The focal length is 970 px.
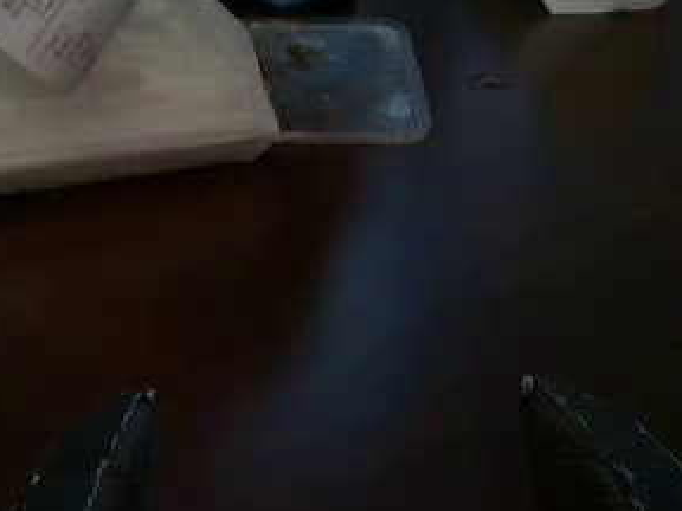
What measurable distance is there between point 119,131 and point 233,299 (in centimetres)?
10.8

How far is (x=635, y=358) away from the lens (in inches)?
14.68

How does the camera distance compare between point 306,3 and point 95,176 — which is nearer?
point 95,176

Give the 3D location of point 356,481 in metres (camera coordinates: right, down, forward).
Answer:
(0.005, 0.074, 0.315)

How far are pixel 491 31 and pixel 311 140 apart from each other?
0.196 m

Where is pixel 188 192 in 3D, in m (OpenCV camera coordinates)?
(-0.074, -0.030, 0.466)

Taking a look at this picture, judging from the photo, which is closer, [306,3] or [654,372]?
[654,372]

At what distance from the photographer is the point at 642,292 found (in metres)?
0.410

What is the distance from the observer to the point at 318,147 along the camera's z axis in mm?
507

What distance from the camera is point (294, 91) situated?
1.835ft

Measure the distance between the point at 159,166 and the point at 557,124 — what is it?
0.218m

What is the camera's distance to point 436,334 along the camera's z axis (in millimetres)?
382

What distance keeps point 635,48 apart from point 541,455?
0.575 meters

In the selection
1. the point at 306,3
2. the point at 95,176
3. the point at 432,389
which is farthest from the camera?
the point at 306,3

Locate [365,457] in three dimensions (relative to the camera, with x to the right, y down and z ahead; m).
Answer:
(0.008, 0.068, 0.323)

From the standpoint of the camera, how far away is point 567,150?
1.693ft

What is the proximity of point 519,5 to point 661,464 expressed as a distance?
638 mm

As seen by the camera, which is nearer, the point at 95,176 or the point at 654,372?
the point at 654,372

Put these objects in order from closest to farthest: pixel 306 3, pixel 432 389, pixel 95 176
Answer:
pixel 432 389, pixel 95 176, pixel 306 3

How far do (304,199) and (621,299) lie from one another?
0.493 feet

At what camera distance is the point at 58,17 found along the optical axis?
1.358 feet

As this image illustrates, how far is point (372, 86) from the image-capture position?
57.1 cm

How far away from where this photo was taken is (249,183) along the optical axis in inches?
18.69
